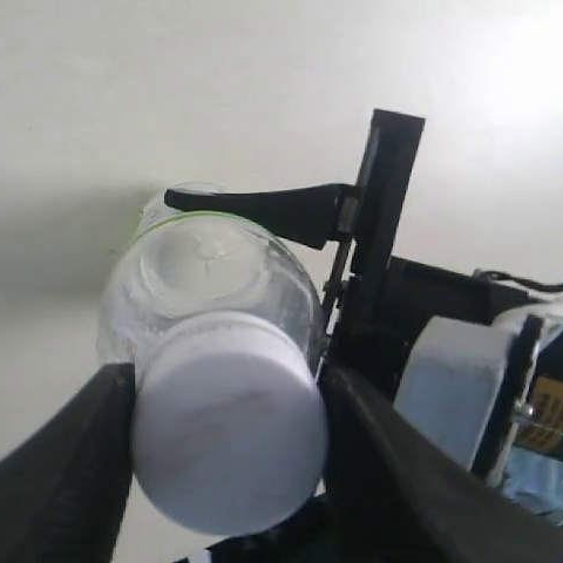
The side-to-side move that centers the gripper on the white bottle cap is 0.4 centimeters to the right.
The white bottle cap appears at a camera distance of 8.8 centimeters.
